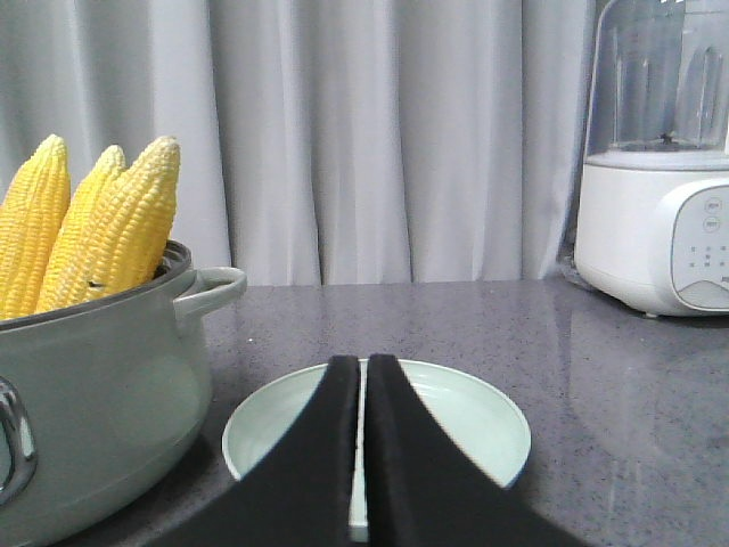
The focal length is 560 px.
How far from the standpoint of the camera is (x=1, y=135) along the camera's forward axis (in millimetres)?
732

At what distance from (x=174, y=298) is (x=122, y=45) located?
1.737 feet

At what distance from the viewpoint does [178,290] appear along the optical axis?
338 mm

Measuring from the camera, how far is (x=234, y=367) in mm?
527

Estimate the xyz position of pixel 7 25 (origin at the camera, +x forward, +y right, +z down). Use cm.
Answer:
(71.4, -45.0, -29.0)

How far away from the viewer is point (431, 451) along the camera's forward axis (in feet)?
0.265

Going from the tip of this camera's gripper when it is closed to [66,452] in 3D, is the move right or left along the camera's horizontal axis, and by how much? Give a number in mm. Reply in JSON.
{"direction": "left", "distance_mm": 145}

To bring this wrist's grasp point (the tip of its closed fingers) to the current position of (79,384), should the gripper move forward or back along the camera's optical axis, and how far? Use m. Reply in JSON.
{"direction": "forward", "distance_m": 0.160}

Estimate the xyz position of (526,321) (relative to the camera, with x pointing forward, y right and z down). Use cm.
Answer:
(62.8, 17.9, 7.3)

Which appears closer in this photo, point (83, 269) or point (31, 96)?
point (83, 269)

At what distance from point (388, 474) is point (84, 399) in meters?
0.256

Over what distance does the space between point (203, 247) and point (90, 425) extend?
0.508m

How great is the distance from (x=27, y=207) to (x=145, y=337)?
0.594 feet

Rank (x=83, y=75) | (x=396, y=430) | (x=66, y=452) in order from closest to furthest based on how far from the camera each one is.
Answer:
(x=396, y=430) < (x=66, y=452) < (x=83, y=75)

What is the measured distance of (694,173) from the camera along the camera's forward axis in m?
0.565

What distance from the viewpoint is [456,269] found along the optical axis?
0.794 meters

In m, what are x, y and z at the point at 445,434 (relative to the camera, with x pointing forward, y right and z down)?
(0.087, 0.012, 0.027)

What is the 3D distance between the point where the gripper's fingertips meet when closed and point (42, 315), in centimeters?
21.2

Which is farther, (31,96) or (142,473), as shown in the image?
(31,96)

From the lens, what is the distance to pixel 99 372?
0.289 meters

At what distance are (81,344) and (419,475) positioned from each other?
254mm

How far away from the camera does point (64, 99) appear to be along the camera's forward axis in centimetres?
73.7

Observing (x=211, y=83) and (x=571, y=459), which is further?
(x=211, y=83)

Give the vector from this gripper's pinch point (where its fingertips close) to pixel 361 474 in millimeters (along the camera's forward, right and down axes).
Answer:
(204, -2, 95)

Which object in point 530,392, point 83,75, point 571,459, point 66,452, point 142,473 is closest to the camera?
point 66,452

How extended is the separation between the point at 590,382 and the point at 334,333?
0.850 ft

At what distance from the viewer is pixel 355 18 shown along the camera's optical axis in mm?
717
